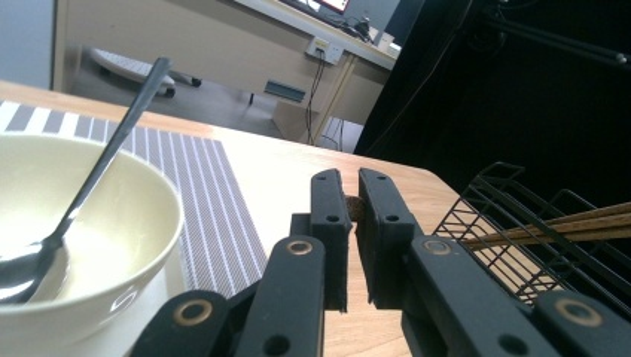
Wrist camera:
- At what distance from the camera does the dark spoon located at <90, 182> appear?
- 185 mm
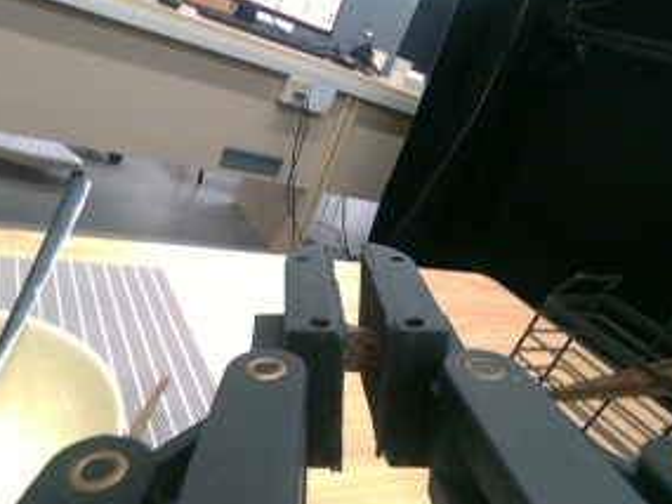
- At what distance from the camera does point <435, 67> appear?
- 1519 mm
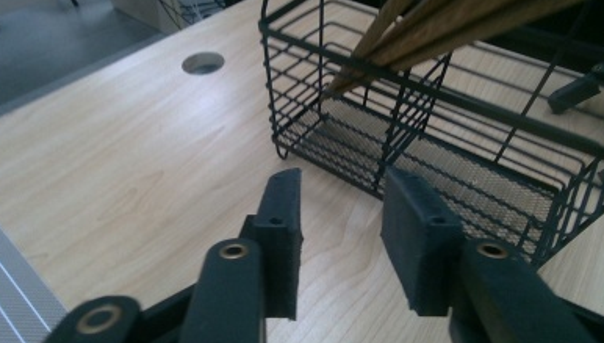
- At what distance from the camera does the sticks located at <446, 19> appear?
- 101 mm
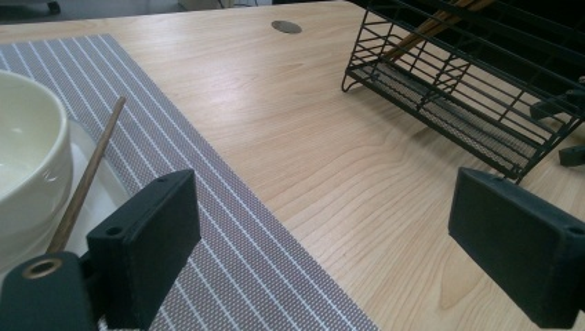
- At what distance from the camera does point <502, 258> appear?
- 76 mm
